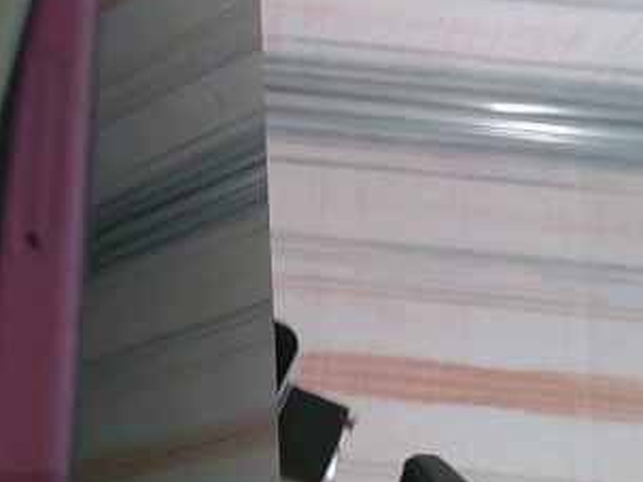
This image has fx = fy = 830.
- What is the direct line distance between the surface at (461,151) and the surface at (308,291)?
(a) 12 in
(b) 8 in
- b
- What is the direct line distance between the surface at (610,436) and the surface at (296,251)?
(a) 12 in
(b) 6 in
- a
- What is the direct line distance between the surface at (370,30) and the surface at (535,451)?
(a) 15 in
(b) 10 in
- a
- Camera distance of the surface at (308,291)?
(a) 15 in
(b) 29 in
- b
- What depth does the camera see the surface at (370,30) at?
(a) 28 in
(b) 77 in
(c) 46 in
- a
